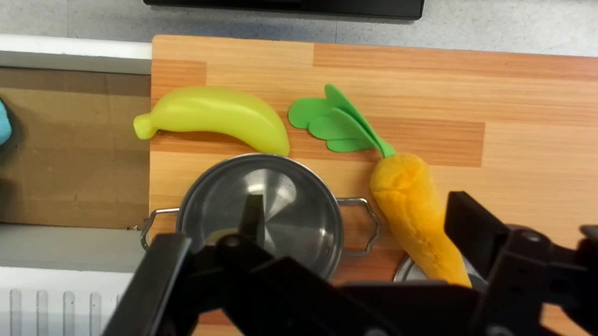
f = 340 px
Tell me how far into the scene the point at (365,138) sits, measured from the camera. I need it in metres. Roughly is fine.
0.24 meters.

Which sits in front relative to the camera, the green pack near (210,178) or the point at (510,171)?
Green pack not visible.

